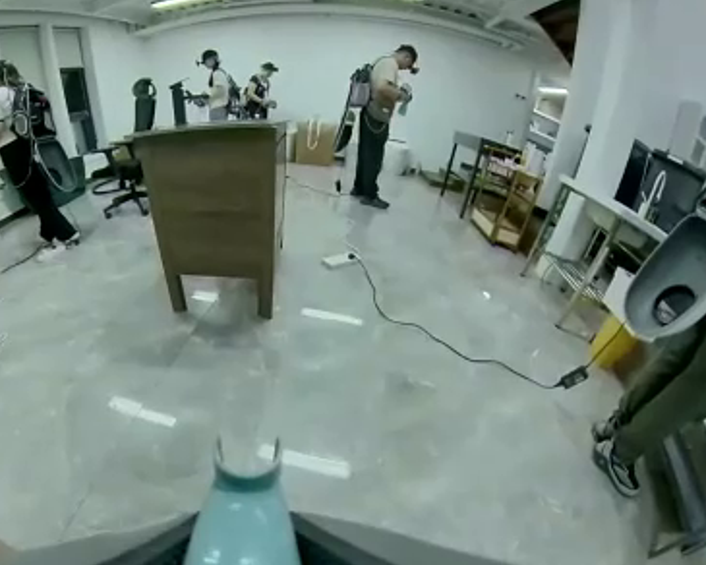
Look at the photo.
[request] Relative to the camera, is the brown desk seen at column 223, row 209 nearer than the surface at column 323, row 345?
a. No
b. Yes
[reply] b
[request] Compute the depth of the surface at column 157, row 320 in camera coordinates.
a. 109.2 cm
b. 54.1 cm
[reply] a
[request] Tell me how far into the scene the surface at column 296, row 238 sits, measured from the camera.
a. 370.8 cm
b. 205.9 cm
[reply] b
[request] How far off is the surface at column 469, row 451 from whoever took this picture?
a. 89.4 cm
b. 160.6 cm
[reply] a
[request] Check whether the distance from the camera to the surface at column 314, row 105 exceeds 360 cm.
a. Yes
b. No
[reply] a
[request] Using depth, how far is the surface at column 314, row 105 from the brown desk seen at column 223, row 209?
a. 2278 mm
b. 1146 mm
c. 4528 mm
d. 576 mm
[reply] c
